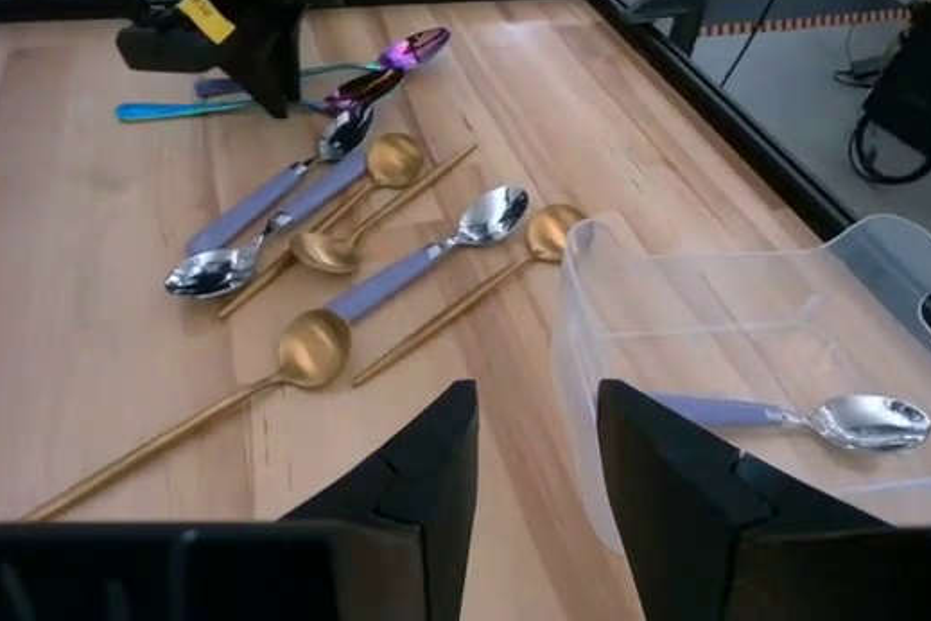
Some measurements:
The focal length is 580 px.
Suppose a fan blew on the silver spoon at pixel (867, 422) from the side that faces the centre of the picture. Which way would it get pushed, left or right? right
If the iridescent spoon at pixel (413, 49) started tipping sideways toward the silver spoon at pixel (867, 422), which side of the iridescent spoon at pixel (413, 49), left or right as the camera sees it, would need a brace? right
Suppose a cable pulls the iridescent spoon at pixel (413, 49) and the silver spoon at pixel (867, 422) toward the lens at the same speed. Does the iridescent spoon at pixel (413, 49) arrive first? no
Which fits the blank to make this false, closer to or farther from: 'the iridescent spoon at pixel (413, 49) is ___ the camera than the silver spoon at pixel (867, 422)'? closer to
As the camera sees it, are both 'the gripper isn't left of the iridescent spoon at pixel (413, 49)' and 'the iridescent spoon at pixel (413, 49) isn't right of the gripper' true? yes
